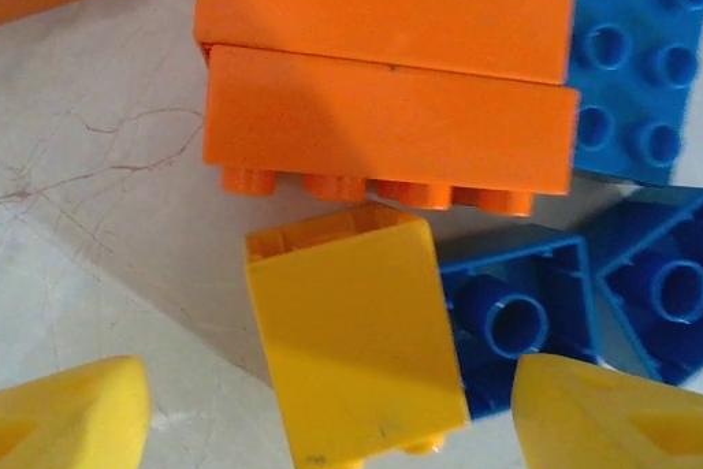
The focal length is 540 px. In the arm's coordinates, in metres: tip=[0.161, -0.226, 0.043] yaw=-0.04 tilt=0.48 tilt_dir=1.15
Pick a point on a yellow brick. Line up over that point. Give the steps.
Yellow brick: at (354, 350)
Going straight down, the gripper lands at: (330, 384)
Gap right in the picture: about 0.003 m
Gap up in the picture: about 0.006 m
Picture right, in the arm's axes = (cos(yaw), sin(yaw)) = (cos(-0.04), sin(-0.04)) = (0.999, -0.040)
Picture up, in the arm's axes = (-sin(yaw), cos(yaw)) = (0.040, 0.999)
Move = gap right * picture right + gap up * picture up = 0.003 * (0.999, -0.040) + 0.006 * (0.040, 0.999) = (0.003, 0.006) m
Target = tip + move = (0.161, -0.226) + (0.003, 0.006) = (0.164, -0.220) m
Length of the move = sqrt(0.003^2 + 0.006^2) = 0.007 m
Lined up already (within 0.02 m)? 0.007 < 0.02, so yes
